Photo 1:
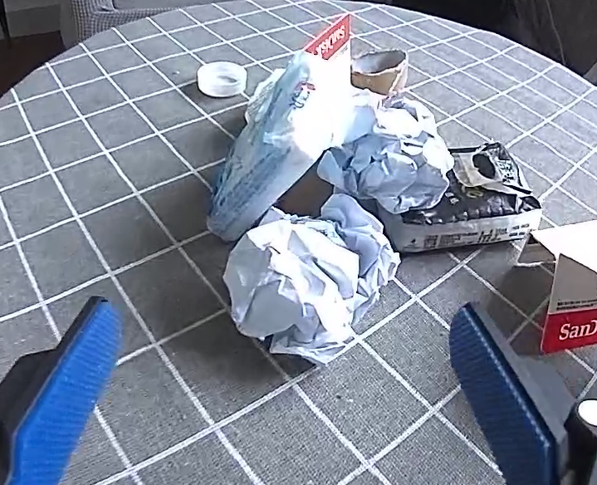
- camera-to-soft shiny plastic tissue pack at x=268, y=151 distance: 17.6cm
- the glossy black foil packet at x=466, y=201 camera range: 22.2cm
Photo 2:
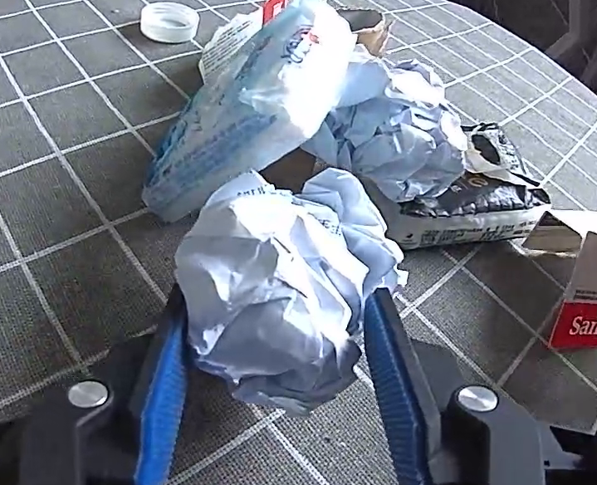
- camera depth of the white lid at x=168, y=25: 24.9cm
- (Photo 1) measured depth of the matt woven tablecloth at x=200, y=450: 15.9cm
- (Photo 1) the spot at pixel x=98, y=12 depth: 91.2cm
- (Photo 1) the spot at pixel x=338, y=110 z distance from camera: 18.9cm
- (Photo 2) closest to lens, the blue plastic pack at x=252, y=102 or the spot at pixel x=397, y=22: the blue plastic pack at x=252, y=102
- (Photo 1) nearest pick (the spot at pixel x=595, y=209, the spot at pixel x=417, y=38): the spot at pixel x=595, y=209
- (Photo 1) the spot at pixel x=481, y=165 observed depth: 23.7cm
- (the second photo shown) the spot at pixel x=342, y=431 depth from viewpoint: 13.7cm
